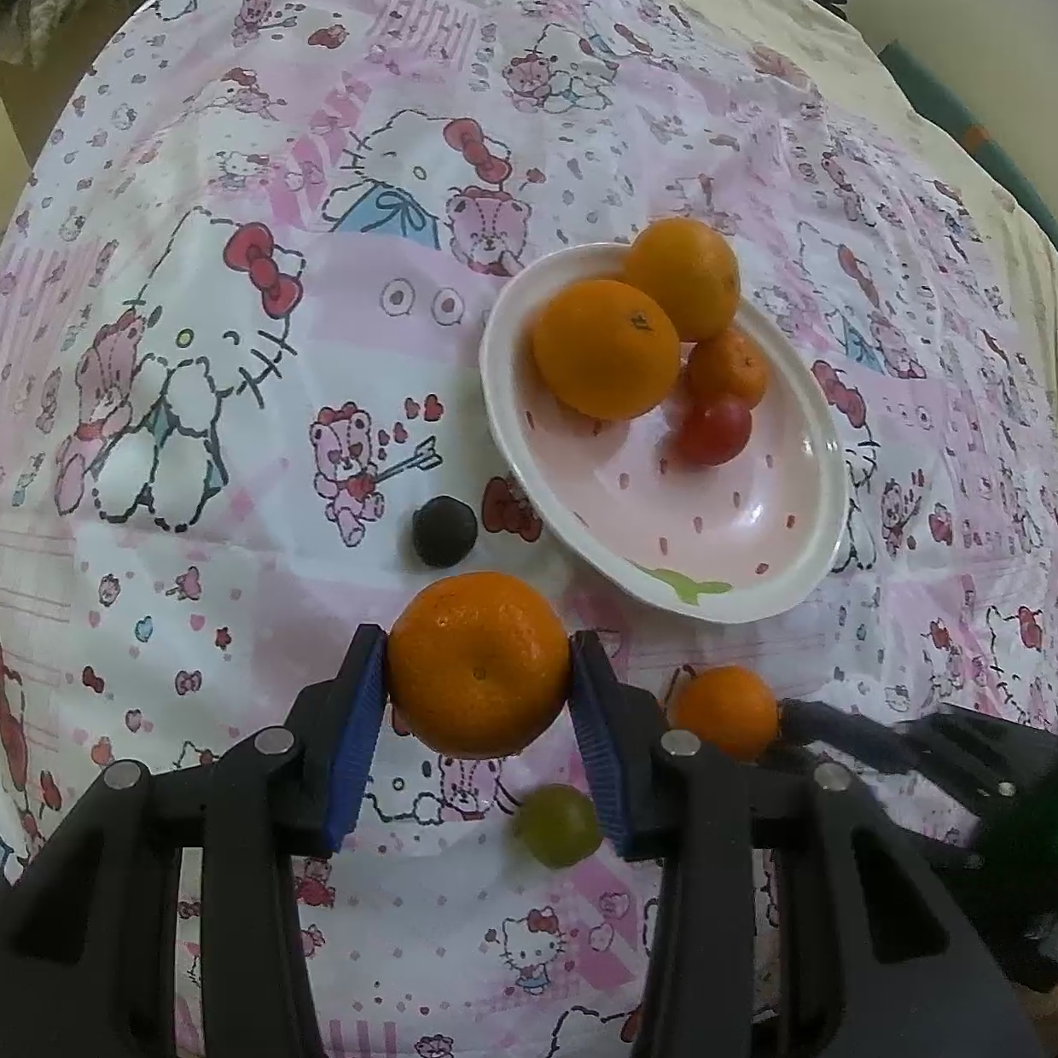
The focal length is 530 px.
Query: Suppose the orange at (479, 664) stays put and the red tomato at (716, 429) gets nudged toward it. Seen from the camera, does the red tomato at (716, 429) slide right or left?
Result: Left
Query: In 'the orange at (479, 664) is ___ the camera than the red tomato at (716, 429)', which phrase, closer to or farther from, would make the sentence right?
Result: Closer to
